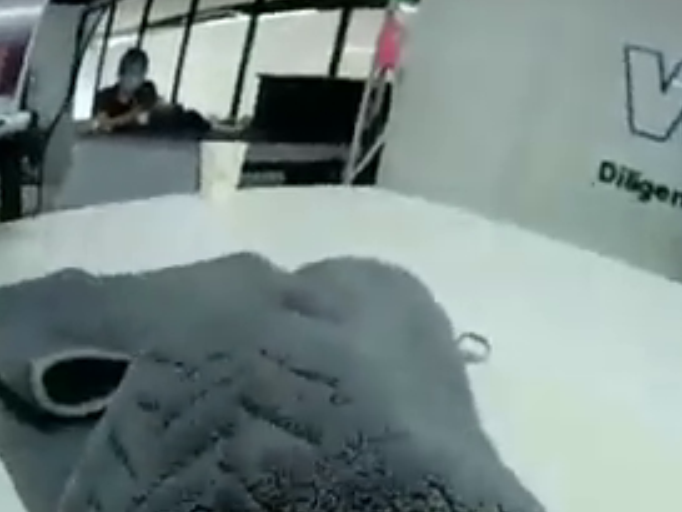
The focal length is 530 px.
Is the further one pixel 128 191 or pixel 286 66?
pixel 286 66

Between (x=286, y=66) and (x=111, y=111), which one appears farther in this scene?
(x=286, y=66)

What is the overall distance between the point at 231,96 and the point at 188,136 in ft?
7.876

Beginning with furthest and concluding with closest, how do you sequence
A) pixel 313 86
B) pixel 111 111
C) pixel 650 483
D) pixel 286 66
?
pixel 286 66
pixel 313 86
pixel 111 111
pixel 650 483

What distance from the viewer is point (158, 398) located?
0.405 ft

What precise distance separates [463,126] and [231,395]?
8.863ft

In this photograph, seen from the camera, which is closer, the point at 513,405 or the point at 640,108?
the point at 513,405

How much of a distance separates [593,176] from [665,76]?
2.120ft

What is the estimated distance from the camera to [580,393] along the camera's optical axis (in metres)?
0.306

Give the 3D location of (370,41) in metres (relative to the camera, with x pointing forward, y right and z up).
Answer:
(3.691, 0.136, 1.600)

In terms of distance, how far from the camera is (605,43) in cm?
225.3

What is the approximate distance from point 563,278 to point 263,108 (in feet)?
11.917

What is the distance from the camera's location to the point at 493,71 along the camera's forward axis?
2.539 m

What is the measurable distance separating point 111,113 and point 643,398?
329.8 cm

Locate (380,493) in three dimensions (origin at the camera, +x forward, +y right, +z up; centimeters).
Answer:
(8.9, 0.6, -4.3)

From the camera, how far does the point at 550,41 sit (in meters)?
2.380

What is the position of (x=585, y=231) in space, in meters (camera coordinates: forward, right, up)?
(2.419, 1.179, 0.166)

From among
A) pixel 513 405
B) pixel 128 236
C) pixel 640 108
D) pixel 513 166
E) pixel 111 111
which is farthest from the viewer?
pixel 111 111

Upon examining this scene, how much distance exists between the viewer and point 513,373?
1.047 feet

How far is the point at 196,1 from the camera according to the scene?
482.3 cm

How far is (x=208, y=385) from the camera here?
121 mm

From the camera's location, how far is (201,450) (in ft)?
0.349

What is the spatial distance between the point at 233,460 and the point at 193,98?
17.280 feet
